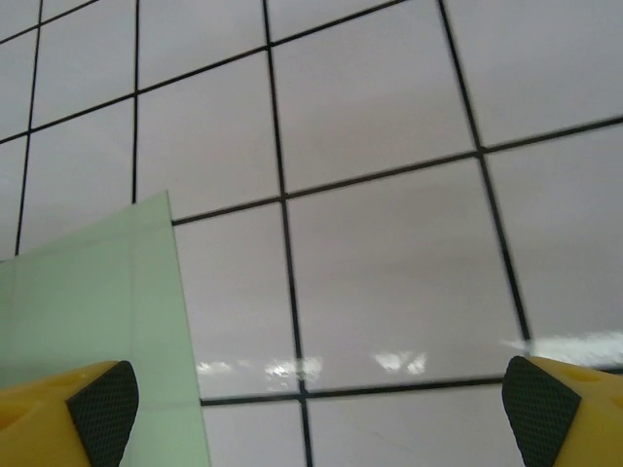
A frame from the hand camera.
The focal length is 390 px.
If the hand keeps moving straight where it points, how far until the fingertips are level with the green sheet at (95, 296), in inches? Estimated 4.9 inches.
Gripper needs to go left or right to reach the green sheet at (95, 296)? Left for the green sheet at (95, 296).
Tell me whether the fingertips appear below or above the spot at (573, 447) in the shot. The fingertips appear above the spot at (573, 447) in the shot.
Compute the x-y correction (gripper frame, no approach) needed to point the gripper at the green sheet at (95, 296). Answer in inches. Move 5.3 inches left and 2.5 inches down.
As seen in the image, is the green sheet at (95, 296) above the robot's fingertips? Yes.
